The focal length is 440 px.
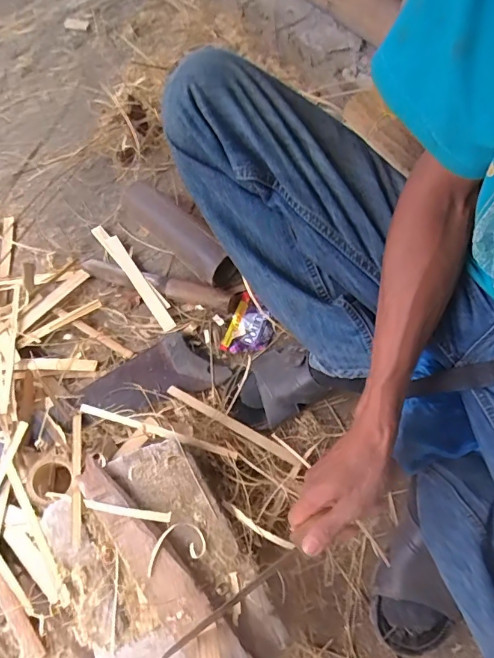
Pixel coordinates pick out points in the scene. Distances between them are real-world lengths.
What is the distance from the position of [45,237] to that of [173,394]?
414mm

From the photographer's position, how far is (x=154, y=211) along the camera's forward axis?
2.533ft

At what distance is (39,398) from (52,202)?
0.405 metres

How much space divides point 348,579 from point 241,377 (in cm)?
30.8

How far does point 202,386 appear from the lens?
2.276ft

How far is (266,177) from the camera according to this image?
0.448 m

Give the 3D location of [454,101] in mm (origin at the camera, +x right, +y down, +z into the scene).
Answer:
(142, -156, 303)

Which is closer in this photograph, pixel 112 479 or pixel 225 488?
pixel 112 479

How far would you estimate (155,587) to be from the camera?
0.483 meters

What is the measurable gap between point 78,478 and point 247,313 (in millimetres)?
357

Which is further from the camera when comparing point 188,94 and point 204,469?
point 204,469

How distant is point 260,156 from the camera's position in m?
0.440

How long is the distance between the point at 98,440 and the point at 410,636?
484 mm

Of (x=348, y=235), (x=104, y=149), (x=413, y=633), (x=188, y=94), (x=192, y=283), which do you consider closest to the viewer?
(x=188, y=94)

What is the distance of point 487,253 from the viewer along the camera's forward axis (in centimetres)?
37.0

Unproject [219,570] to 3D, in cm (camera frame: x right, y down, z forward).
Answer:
(-3.1, 27.8, 51.0)

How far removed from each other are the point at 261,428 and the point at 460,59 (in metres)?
0.505

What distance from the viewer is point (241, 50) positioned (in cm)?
101.0

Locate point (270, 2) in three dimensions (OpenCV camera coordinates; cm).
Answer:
(5.0, -69.5, 94.1)

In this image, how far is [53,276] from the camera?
2.600 ft

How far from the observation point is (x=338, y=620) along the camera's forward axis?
0.569 m

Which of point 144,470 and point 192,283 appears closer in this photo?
point 144,470

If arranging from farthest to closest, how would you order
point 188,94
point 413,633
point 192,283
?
point 192,283 > point 413,633 > point 188,94
